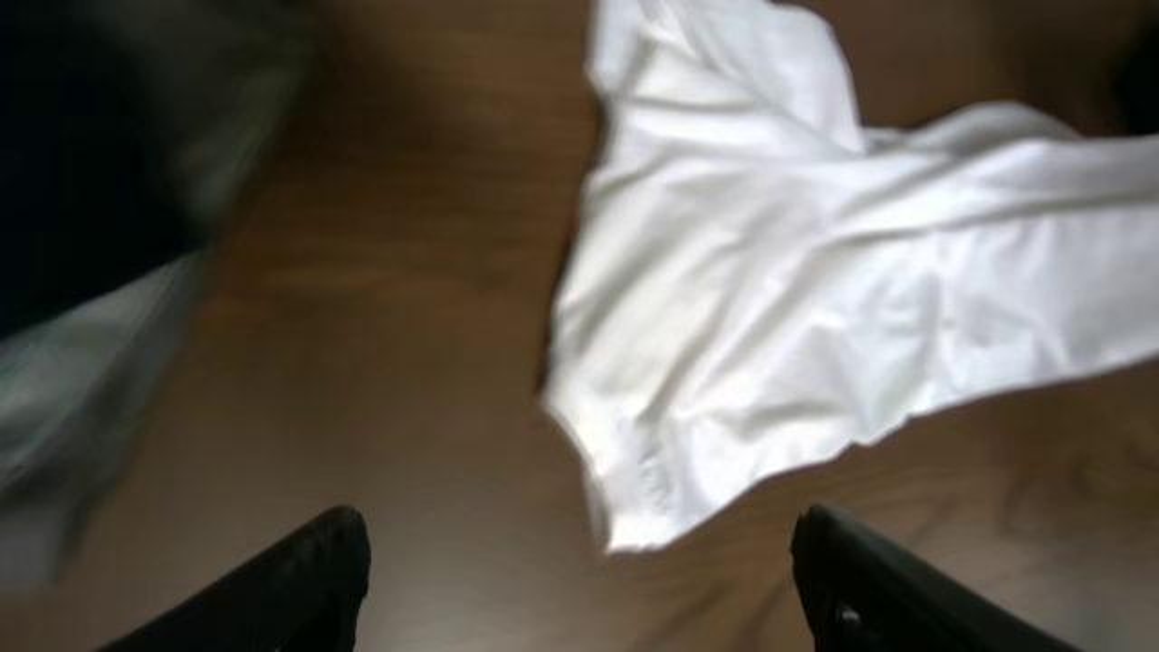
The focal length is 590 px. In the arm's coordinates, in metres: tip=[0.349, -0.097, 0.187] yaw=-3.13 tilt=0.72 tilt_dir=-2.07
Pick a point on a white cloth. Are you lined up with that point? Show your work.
White cloth: at (839, 278)
Going straight down, the gripper lands at: (413, 455)
Error right in the image: about 0.257 m
Error up in the image: about 0.110 m
Image right, in the arm's axes = (cos(yaw), sin(yaw)) = (cos(-3.13), sin(-3.13)) = (-1.000, -0.012)
Image up, in the arm's axes = (-sin(yaw), cos(yaw)) = (0.012, -1.000)
Move = error right * image right + error up * image up = 0.257 * (-1.000, -0.012) + 0.110 * (0.012, -1.000) = (-0.256, -0.113) m
Target = tip + move = (0.349, -0.097) + (-0.256, -0.113) = (0.093, -0.210) m
Distance to move = sqrt((-0.256)^2 + (-0.113)^2) = 0.280 m
Lined up (within 0.02 m)? 0.280 >= 0.02, so no
